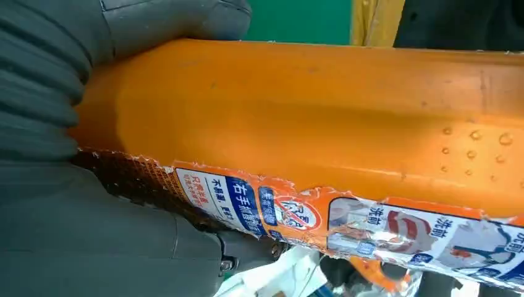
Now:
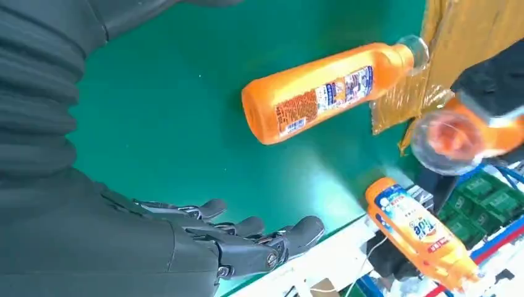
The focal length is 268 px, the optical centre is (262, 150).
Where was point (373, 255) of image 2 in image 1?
[323, 263]
